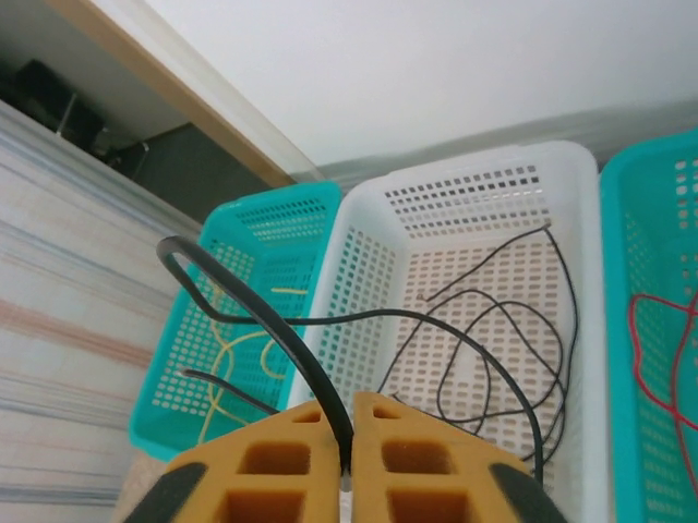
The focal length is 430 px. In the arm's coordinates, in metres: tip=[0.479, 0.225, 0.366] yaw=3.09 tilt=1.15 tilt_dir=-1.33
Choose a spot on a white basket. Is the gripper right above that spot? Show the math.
White basket: pixel (412, 228)
Where the gripper would land: (573, 500)
Gap right in the image ≈ -0.109 m
Gap up in the image ≈ 0.297 m
Image right, in the arm's axes = (cos(yaw), sin(yaw)) = (cos(3.09), sin(3.09)) = (-0.999, 0.052)
Image up, in the arm's axes = (-sin(yaw), cos(yaw)) = (-0.052, -0.999)
Move = gap right × image right + gap up × image up = -0.109 × (-0.999, 0.052) + 0.297 × (-0.052, -0.999) = (0.093, -0.302) m
Target = tip + move = (0.479, 0.225) + (0.093, -0.302) = (0.572, -0.077) m
Length of the move = √(0.093² + (-0.302)²) = 0.316 m
Lined up (within 0.02 m)? 0.316 ≥ 0.02, so no
